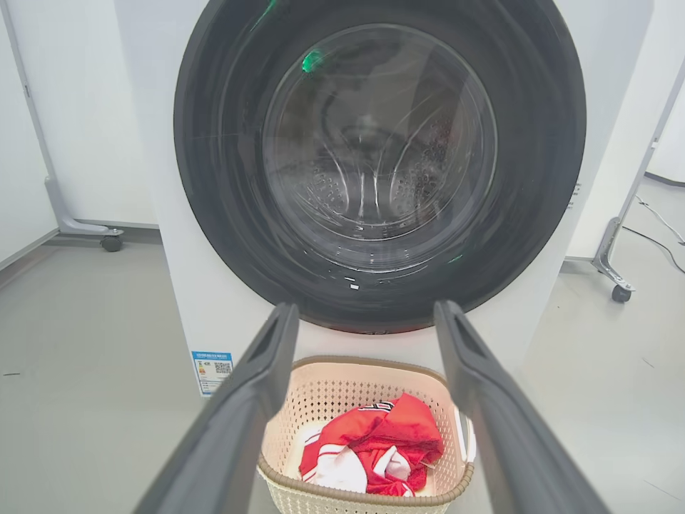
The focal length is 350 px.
From this vantage point, how far off is pixel column 321, row 58? Measure in centimetres. Roughly is fine. Digits only.
41

Now find how far pixel column 262, row 168 is from the door @ column 224, row 142. Measure in centimetres. Roughly is fine. Digits only.
6

Estimate depth: pixel column 309, row 272. Measure in centimetres. Roughly is fine. Digits only.
49

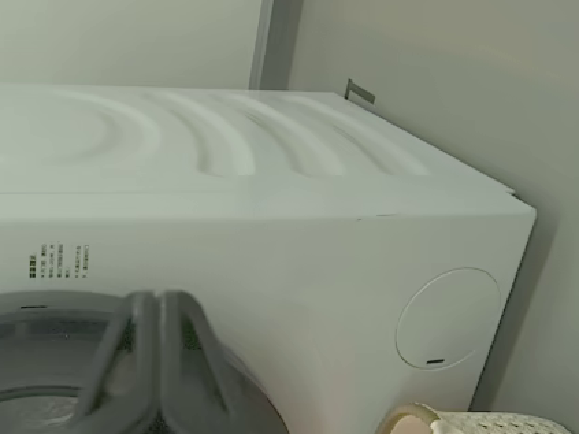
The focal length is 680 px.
From this vantage point, how far off is pixel column 338, row 253? Measure in centimetres. Roughly is fine. Digits only.
60

Now find how far pixel column 252, row 19 is from pixel column 39, row 14. Measure in centimetres. Roughly is fine. Digits only.
35

Estimate depth: pixel column 34, row 47. Measure in centimetres. Roughly is fine. Digits only.
102

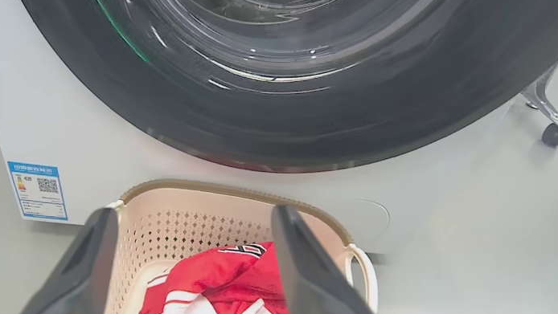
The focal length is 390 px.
From this vantage point, how far off is pixel column 218, row 300? Measure in centimetres. Roughly is fine. Digits only.
43

Now find how far pixel column 167, row 284 is from pixel column 223, row 0. Measure in centimetres. Roughly is fine. Digits only.
32

Estimate depth: pixel column 223, row 0. Measure in centimetres. Roughly is fine. Digits only.
42

